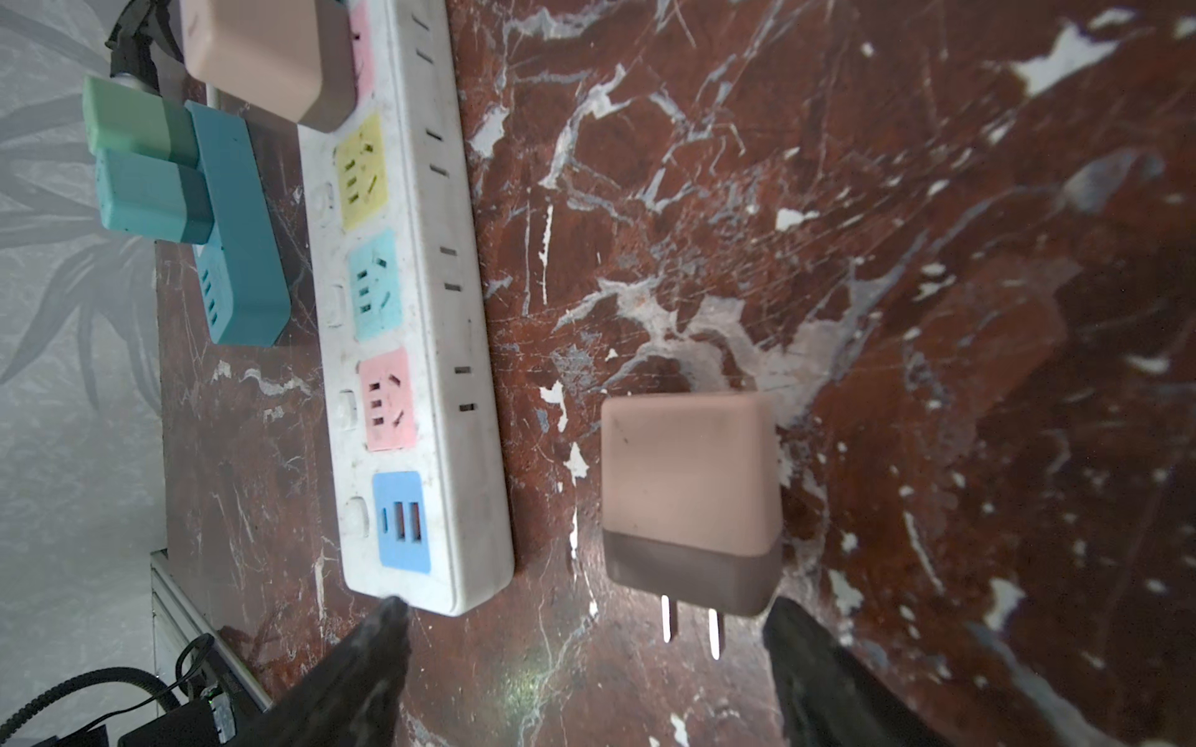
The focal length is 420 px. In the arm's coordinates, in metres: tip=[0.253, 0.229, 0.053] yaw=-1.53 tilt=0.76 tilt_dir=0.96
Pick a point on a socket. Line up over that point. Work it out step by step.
Socket: at (388, 403)
Where the gripper would land: (619, 582)
Error right in the image ≈ -0.097 m
Error up in the image ≈ 0.039 m
Image right, in the arm's axes = (cos(yaw), sin(yaw)) = (cos(-1.53), sin(-1.53)) = (0.041, -0.999)
Image up, in the arm's axes = (-sin(yaw), cos(yaw)) = (0.999, 0.041)
Move = error right · image right + error up · image up = -0.097 · (0.041, -0.999) + 0.039 · (0.999, 0.041) = (0.035, 0.099) m
Goal = tip + move = (0.253, 0.229) + (0.035, 0.099) = (0.288, 0.328) m
Length of the move = √(0.035² + 0.099²) = 0.105 m
Lined up to begin with (within 0.02 m)? 0.105 ≥ 0.02, so no
